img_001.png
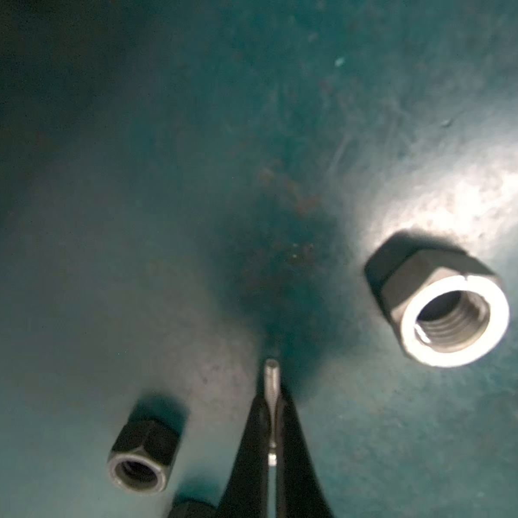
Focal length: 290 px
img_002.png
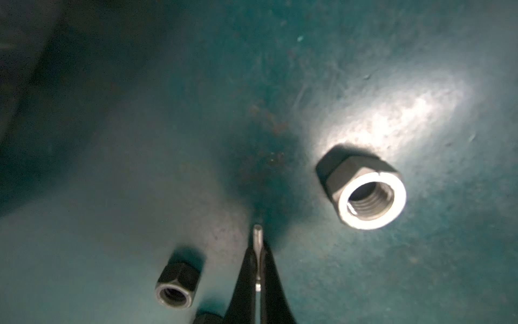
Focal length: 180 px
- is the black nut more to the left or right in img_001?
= left
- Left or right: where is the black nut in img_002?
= left
